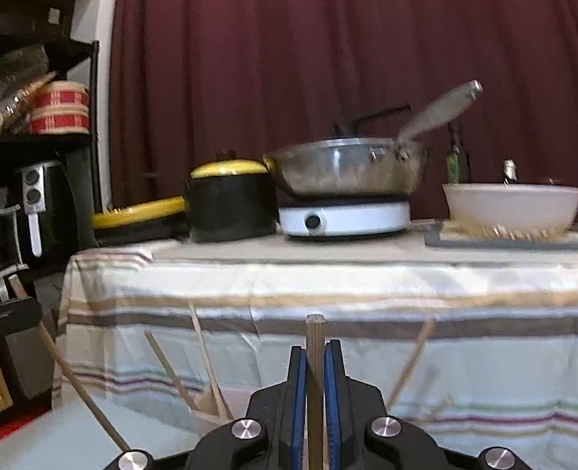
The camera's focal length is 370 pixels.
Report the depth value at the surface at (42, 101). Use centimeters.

92.3 centimeters.

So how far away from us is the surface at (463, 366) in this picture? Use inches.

16.1 inches.

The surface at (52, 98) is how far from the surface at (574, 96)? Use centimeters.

151.4 centimeters.

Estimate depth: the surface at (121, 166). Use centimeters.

123.3 centimeters.

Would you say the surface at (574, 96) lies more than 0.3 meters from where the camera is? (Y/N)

Y.

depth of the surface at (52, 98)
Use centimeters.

93.6 centimeters.

